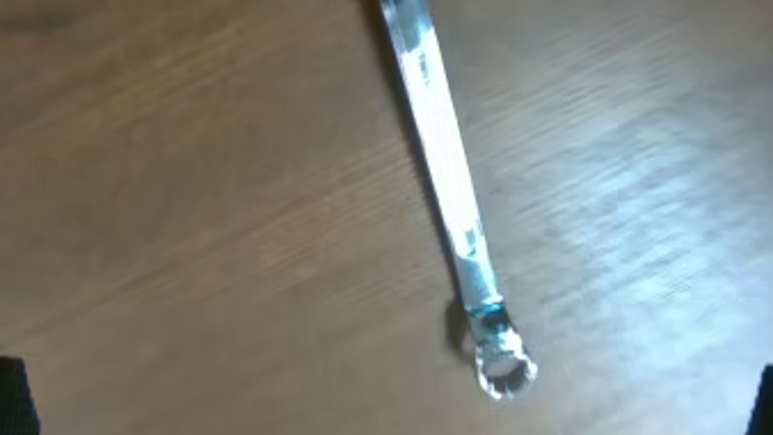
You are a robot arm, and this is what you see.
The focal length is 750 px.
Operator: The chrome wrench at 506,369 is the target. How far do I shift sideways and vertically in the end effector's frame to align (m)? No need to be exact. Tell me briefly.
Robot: You'd move 0.04 m to the right and 0.10 m down.
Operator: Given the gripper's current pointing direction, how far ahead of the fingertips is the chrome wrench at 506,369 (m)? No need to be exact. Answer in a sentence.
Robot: The approach-axis offset between the TCP and the chrome wrench at 506,369 is 0.12 m.
